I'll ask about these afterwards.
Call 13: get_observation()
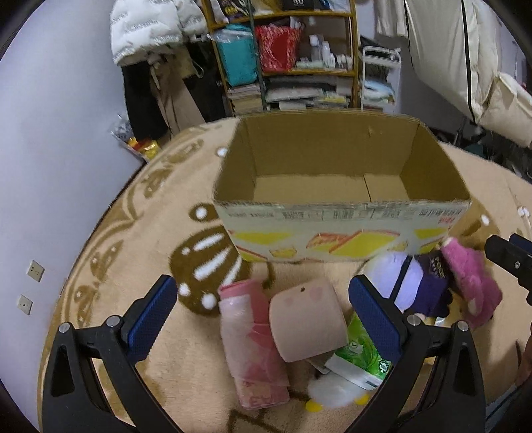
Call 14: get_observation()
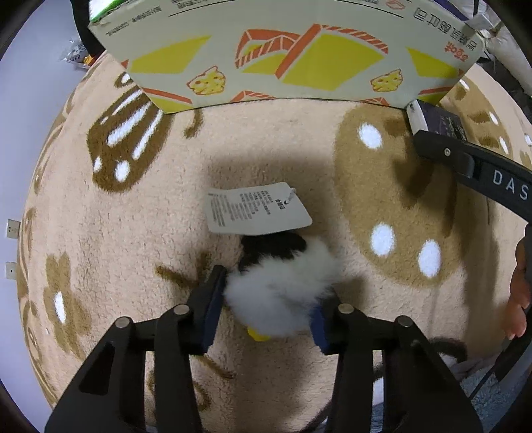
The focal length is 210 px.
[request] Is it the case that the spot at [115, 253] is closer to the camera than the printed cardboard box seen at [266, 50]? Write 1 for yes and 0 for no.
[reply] 0
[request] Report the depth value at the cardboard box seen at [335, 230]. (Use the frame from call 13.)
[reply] Roughly 16.2 cm.
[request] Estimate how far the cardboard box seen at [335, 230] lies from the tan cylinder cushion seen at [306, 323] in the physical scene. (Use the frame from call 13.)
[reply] Just about 7.8 cm.
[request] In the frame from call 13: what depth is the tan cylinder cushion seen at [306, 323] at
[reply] I'd say 12.6 cm.
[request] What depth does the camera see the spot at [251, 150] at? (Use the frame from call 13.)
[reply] 26.5 cm or so.
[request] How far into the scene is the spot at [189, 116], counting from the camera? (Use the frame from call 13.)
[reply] Close to 96.9 cm.
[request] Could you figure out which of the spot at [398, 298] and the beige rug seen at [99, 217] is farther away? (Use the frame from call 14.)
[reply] The beige rug seen at [99, 217] sits farther back.
